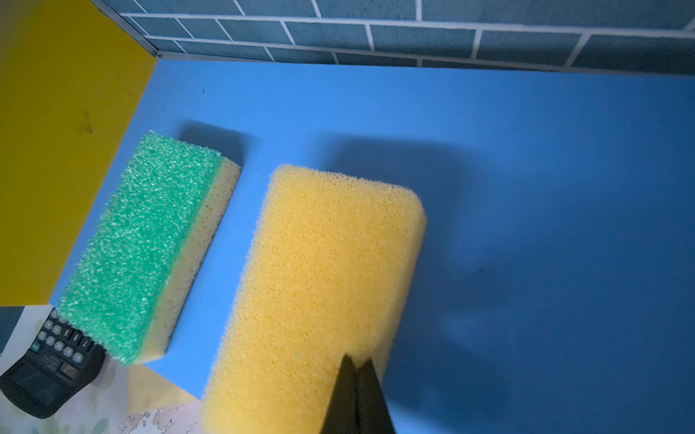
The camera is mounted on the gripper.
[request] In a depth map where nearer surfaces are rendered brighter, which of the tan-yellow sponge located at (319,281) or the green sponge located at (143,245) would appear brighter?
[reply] the tan-yellow sponge
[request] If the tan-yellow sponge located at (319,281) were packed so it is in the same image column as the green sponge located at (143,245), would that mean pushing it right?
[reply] no
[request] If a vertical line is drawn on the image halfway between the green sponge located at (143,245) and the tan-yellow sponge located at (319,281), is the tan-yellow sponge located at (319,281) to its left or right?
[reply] right
